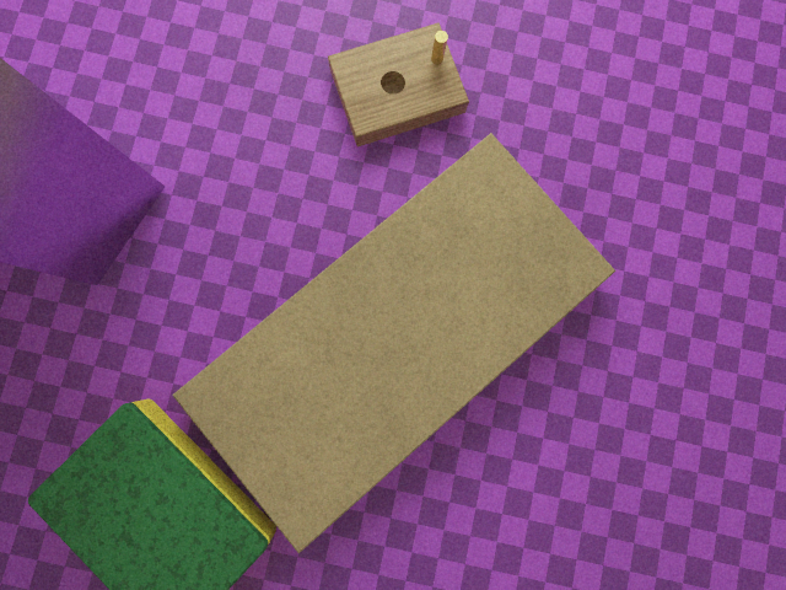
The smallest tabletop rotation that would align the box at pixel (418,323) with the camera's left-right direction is 40 deg.
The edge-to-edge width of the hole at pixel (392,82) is 0.013 m.
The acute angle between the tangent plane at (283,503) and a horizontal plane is 0 deg.
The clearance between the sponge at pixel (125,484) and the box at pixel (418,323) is 0.007 m.
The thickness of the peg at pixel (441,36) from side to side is 0.007 m.
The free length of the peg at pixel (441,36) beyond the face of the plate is 0.019 m.
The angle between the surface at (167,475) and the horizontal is 0 deg.
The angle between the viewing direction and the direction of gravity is 7 deg.
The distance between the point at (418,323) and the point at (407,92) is 0.127 m.
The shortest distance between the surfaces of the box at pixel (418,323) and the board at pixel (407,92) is 0.024 m.
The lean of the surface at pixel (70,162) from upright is 0 deg.
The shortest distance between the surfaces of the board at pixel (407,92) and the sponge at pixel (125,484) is 0.175 m.
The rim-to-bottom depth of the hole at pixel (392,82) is 0.008 m.
